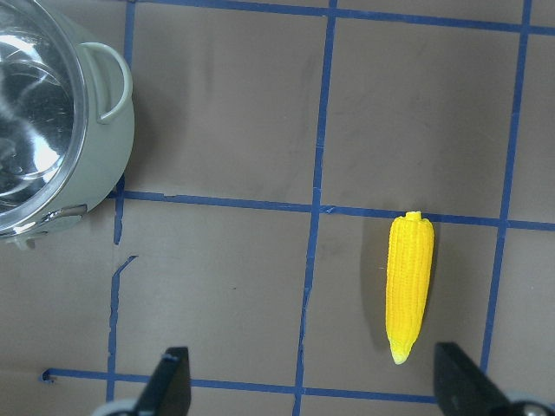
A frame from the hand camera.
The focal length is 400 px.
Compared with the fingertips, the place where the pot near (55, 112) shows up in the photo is higher.
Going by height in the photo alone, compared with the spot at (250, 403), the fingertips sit higher.
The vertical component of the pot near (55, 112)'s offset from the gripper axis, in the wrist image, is 13.5 centimetres up.
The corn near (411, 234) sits 45.7 centimetres from the camera.
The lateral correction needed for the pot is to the left.
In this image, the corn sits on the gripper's right.
